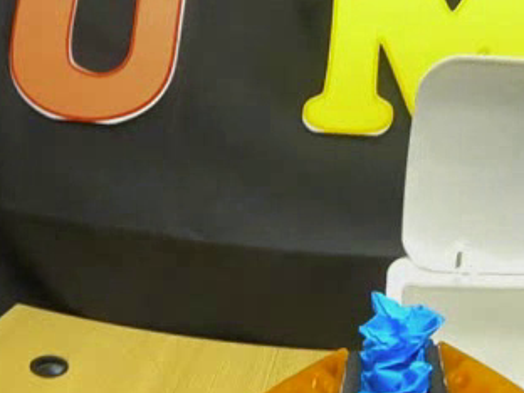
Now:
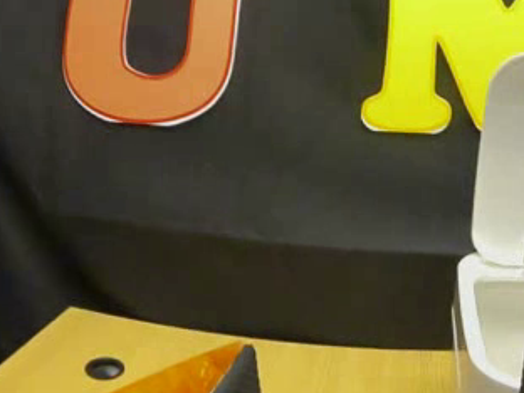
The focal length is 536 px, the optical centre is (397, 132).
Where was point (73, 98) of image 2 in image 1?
[19, 94]
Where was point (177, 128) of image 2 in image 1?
[120, 126]
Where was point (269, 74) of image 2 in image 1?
[212, 73]
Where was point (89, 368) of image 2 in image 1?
[34, 365]
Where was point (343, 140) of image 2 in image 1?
[284, 140]
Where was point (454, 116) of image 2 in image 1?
[395, 118]
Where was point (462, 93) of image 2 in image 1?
[404, 95]
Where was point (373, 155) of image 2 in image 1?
[313, 156]
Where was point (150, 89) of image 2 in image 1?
[94, 87]
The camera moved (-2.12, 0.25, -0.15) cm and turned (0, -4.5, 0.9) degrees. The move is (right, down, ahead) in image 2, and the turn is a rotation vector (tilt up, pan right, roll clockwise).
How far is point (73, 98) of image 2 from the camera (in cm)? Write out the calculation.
In image 1: (19, 94)
Lens distortion: too large to triangulate
Estimated depth ~ 62.1 cm
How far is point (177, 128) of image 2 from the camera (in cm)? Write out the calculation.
In image 1: (120, 126)
Lens distortion: too large to triangulate
Estimated depth ~ 63.3 cm
